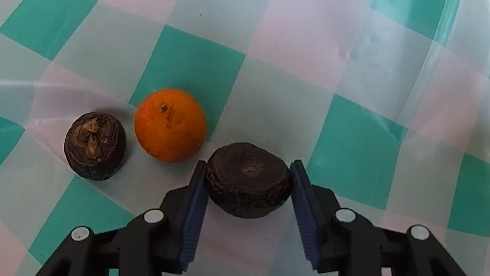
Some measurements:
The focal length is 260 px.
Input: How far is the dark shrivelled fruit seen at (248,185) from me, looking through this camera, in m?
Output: 0.104 m
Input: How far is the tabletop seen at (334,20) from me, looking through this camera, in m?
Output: 0.141 m
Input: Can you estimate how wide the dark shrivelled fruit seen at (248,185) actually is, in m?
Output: 0.038 m
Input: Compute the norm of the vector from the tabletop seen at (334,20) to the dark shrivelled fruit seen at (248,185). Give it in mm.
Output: 106 mm
